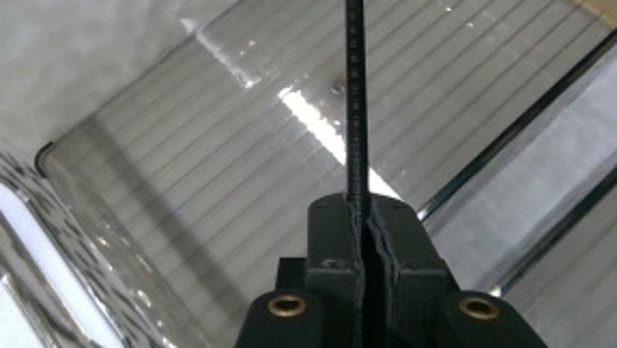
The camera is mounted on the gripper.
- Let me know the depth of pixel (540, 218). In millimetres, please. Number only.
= 187
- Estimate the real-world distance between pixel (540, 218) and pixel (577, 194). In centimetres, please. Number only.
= 1.9
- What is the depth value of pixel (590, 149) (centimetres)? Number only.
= 19.6
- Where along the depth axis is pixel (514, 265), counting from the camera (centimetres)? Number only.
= 18.1
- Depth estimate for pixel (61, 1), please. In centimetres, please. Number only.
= 17.8
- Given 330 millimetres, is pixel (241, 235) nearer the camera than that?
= Yes
